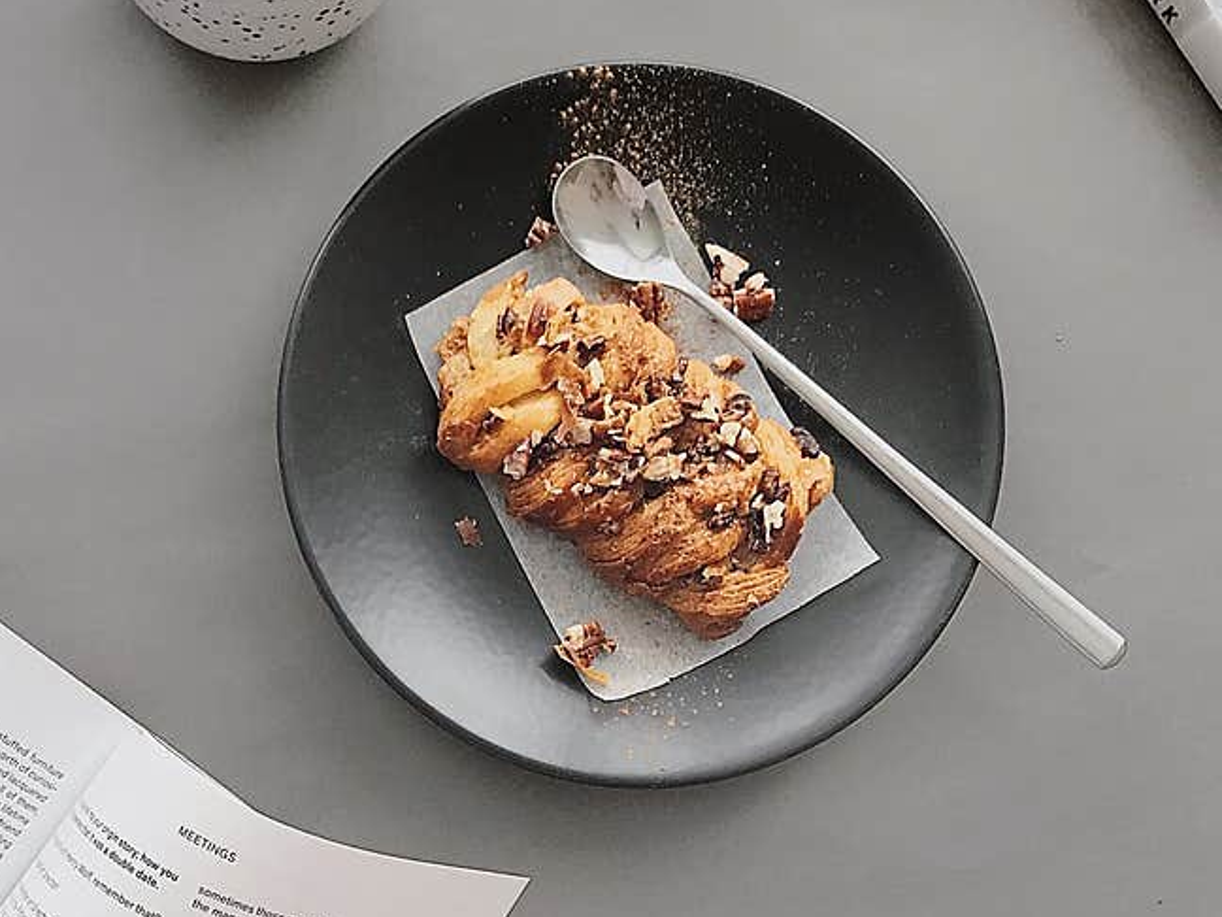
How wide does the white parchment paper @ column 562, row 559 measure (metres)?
0.084 metres, roughly.
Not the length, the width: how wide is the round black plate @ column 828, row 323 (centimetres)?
Close to 19.7 centimetres.
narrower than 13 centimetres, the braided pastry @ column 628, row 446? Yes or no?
Yes.
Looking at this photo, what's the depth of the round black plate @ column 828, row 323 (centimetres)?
It's about 72.3 centimetres away.
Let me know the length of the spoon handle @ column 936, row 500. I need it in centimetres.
I make the spoon handle @ column 936, row 500 about 15.7 centimetres.
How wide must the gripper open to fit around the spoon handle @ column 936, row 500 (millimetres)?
Something like 8 millimetres.
